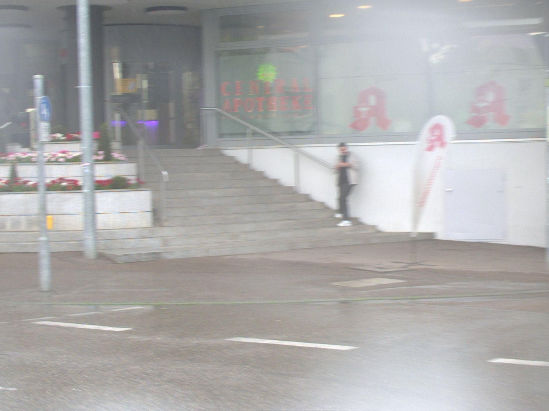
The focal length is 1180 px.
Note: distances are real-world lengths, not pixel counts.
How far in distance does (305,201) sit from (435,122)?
125 inches

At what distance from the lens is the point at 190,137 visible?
28.9m

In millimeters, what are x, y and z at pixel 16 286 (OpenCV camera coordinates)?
(-4033, 1267, 18417)

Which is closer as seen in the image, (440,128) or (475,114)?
(440,128)

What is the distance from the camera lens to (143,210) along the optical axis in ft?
74.0

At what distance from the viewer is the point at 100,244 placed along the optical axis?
21.0 meters

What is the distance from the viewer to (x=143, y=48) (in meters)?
28.4

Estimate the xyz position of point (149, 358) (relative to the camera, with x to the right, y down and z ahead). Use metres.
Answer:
(-1.17, 1.43, 11.03)

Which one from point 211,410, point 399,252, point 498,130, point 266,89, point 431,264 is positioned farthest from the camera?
point 266,89

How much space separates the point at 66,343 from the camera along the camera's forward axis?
39.8 feet

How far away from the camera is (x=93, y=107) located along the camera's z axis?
996 inches

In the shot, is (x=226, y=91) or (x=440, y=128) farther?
(x=226, y=91)

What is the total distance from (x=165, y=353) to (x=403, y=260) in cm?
1083

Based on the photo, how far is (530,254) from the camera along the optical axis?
22.9 m

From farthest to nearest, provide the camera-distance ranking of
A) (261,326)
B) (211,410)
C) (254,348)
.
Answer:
1. (261,326)
2. (254,348)
3. (211,410)

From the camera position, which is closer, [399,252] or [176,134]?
[399,252]

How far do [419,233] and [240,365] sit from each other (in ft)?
47.7

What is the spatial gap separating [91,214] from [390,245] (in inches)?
236

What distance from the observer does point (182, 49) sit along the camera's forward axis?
2872cm

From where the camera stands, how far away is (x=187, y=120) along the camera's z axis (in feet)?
118

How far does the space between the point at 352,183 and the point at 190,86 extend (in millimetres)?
6233

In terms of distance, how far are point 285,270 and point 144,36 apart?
10524mm

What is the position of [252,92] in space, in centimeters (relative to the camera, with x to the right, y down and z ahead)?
(-50, -248, 2603)
